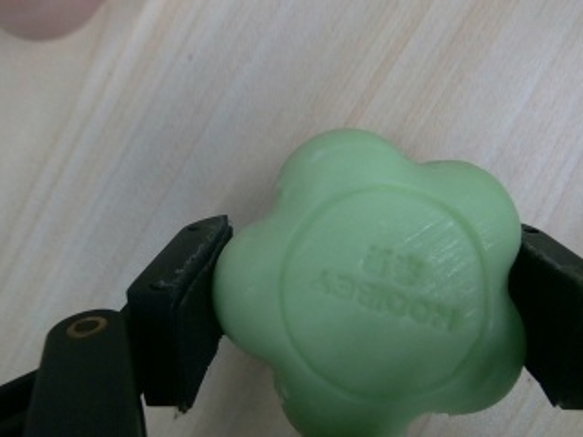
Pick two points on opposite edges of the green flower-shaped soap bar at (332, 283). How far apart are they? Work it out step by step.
Actual span ≈ 5.6 cm
Endpoints: (215, 287), (504, 278)
Apparent span = √((504 - 215)² + (287 - 278)²) = 289 px
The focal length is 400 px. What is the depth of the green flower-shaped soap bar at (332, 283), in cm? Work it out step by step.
Depth = focal length × actual span / apparent span = 400 × 5.6 / 289 = 7.8 cm
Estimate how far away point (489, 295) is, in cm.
7.5
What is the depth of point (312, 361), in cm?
7.4
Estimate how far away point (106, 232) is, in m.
0.123
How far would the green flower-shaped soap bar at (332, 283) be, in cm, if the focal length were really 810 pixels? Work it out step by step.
Depth = focal length × actual span / apparent span = 810 × 5.6 / 289 = 15.7 cm
